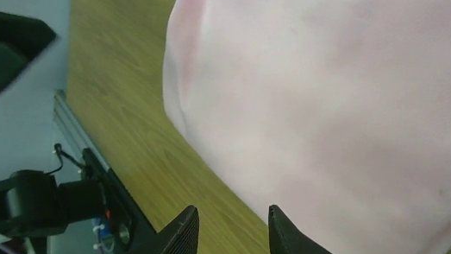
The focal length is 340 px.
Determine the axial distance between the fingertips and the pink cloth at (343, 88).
7.4 cm
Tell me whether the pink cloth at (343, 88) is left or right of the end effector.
Right
